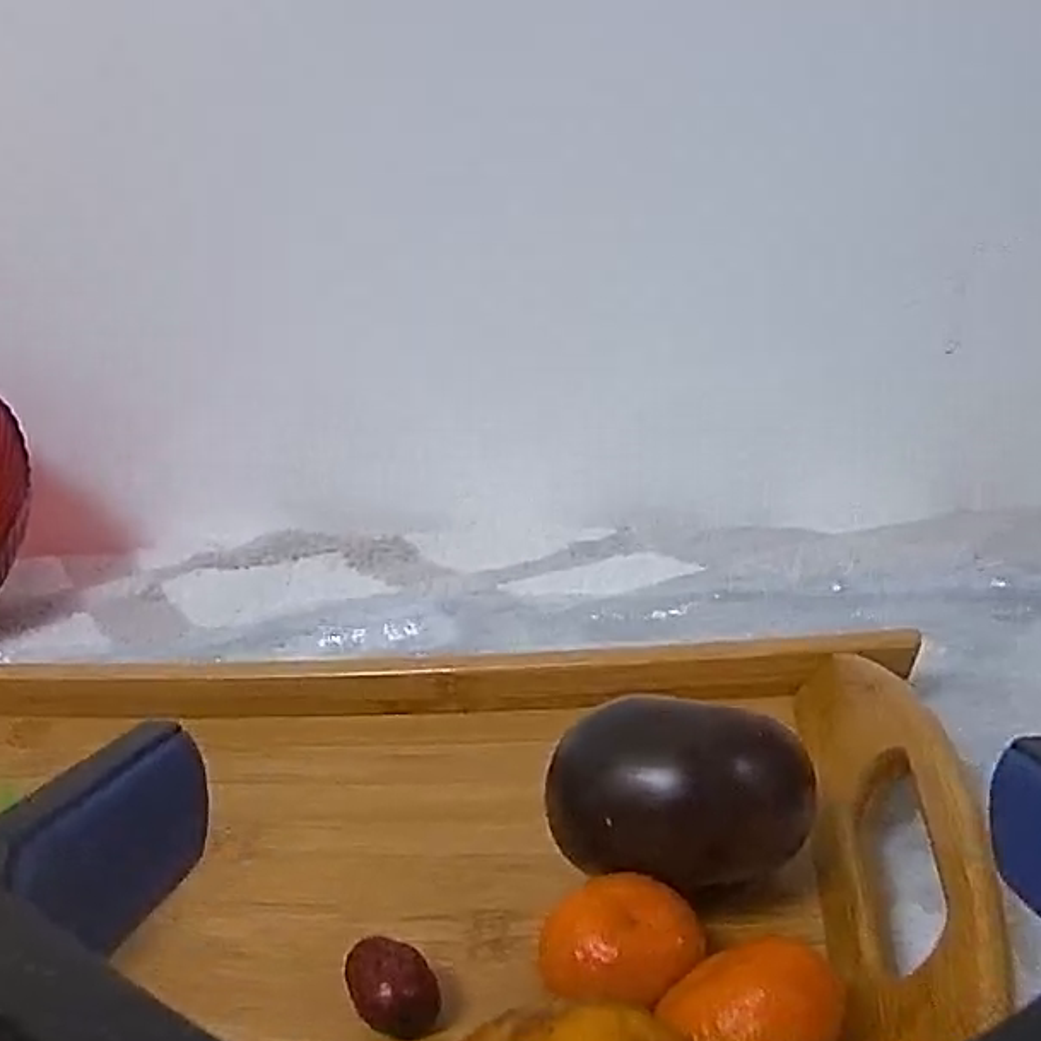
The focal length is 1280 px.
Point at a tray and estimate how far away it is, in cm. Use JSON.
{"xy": [364, 793], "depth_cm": 37.2}
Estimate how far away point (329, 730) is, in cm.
41.4
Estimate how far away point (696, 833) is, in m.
0.278
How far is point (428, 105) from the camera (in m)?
0.629
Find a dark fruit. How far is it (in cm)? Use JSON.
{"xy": [688, 793], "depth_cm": 28.0}
